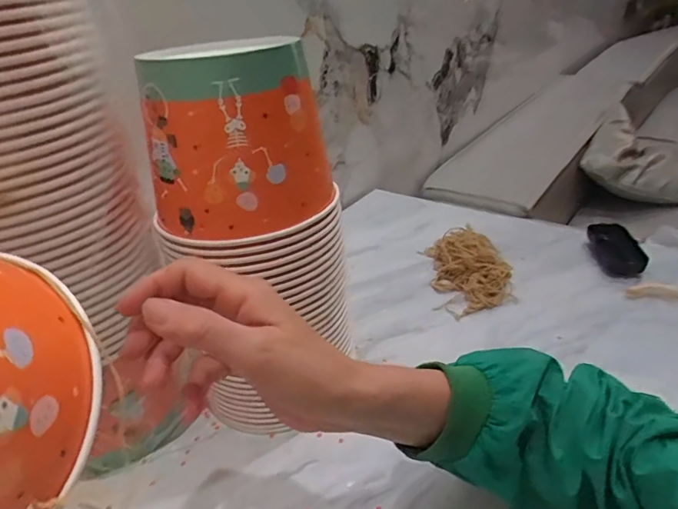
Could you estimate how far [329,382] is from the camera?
0.280 meters

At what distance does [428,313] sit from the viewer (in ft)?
2.100

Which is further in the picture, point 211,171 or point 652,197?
point 652,197

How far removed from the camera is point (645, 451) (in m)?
0.329

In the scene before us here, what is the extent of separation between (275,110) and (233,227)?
94 mm

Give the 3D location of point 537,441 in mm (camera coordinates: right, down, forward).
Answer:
(138, 130, 349)

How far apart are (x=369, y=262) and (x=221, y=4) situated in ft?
1.398

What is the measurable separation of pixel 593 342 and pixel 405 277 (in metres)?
0.255

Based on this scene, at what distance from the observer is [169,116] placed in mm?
364

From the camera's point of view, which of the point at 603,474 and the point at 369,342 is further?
the point at 369,342

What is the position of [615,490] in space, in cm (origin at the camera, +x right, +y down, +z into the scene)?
(18.5, 15.8, 33.7)

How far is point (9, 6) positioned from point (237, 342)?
0.802ft

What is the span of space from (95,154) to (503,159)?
47.80 inches

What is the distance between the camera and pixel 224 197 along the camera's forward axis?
1.241 feet

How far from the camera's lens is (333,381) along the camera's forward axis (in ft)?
0.924

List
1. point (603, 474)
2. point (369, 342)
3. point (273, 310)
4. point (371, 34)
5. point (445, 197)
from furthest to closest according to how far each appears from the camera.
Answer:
point (371, 34) → point (445, 197) → point (369, 342) → point (603, 474) → point (273, 310)

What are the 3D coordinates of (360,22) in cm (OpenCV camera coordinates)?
(5.2, -57.3, 124.4)

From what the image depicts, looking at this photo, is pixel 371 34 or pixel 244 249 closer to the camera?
pixel 244 249

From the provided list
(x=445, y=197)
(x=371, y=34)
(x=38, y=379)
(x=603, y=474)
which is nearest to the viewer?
(x=38, y=379)

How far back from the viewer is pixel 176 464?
1.558ft

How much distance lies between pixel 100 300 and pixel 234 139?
0.163 m

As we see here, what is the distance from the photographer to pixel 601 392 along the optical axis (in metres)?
0.376

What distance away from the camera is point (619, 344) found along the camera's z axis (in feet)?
1.840
